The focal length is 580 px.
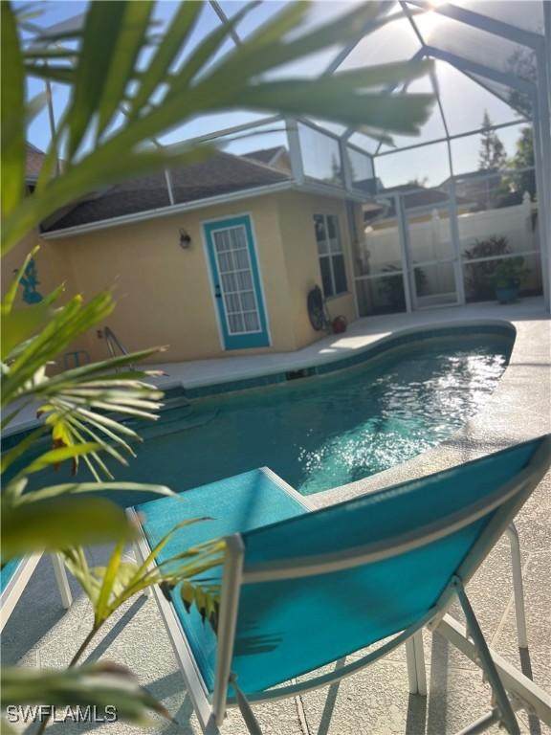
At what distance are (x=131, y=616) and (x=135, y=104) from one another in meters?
2.29

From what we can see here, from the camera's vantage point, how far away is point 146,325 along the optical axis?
10336 millimetres

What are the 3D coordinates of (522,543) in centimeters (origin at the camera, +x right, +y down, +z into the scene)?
(107, 76, 249)

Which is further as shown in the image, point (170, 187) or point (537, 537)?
point (170, 187)

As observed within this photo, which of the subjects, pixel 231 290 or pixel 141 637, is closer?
pixel 141 637

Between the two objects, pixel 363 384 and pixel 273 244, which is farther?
pixel 273 244

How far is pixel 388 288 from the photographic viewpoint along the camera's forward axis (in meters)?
12.3

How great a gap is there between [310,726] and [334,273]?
9993mm

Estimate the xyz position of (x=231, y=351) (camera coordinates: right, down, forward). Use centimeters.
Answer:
(-76, -27, 984)

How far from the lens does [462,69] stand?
1041 cm

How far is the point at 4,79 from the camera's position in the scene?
1.99 ft

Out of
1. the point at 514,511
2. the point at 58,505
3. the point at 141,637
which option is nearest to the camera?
the point at 58,505

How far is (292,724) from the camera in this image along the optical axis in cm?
174

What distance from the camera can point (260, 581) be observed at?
1.06m

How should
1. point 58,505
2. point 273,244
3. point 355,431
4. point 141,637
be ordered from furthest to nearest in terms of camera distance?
1. point 273,244
2. point 355,431
3. point 141,637
4. point 58,505

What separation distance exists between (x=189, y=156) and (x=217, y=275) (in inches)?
366

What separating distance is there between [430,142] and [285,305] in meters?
5.30

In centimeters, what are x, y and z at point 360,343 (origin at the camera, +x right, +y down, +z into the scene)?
(129, -37, 879)

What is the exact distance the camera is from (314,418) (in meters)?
6.15

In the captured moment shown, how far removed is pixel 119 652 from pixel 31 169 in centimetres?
851

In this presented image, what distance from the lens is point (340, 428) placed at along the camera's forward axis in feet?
18.6

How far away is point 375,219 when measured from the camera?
486 inches

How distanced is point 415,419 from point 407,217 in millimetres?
7662
